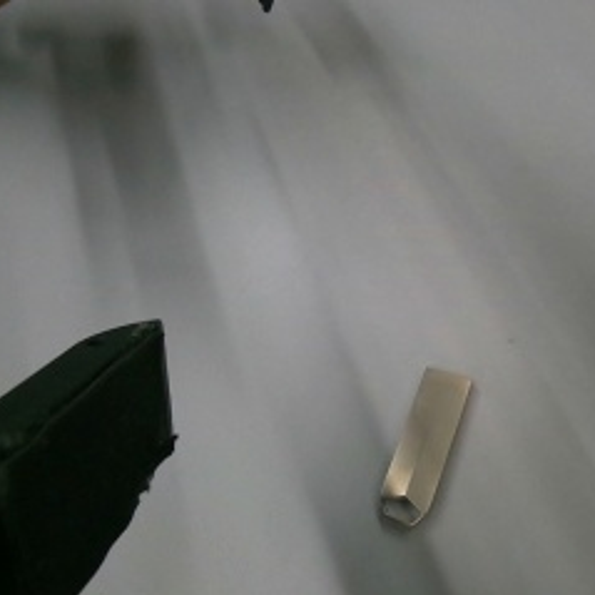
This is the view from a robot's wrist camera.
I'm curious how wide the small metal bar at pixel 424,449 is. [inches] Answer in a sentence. The true width of the small metal bar at pixel 424,449 is 0.4 inches.
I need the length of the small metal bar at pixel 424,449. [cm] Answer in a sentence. Lengthwise, the small metal bar at pixel 424,449 comes in at around 3.8 centimetres.
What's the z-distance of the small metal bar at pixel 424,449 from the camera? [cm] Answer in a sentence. The estimated depth of the small metal bar at pixel 424,449 from the camera is 13.1 centimetres.
